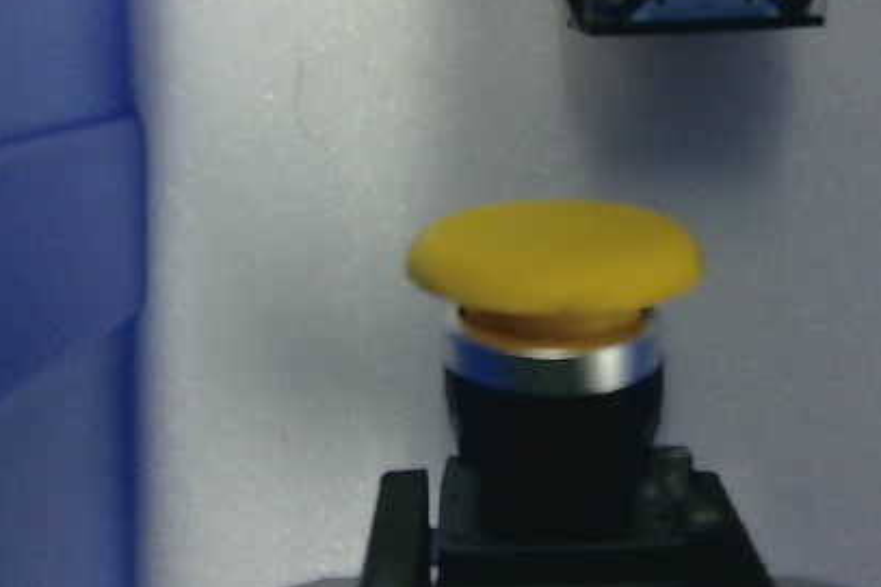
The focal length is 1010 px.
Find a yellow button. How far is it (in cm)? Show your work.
Position in the image: (579, 261)
Opposite edges: (408, 259), (700, 259)
Size in pixels = 700 − 408 = 292 px
Real size ≈ 4.3 cm
Depth = focal length × real size / size in pixels = 1010 × 4.3 / 292 = 14.9 cm
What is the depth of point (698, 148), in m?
0.17
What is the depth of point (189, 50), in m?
0.17
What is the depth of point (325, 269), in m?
0.18
